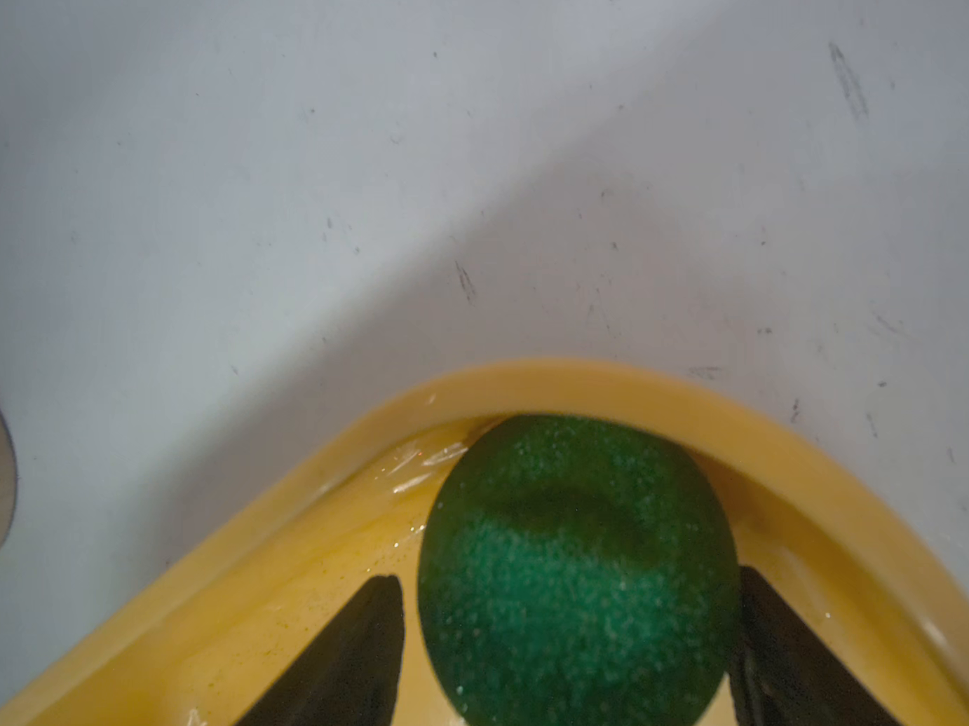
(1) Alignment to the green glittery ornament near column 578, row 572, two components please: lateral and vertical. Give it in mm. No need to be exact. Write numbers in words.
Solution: Right by eight millimetres, up by twenty-eight millimetres
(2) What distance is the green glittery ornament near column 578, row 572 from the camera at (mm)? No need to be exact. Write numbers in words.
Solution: Sixty-eight millimetres
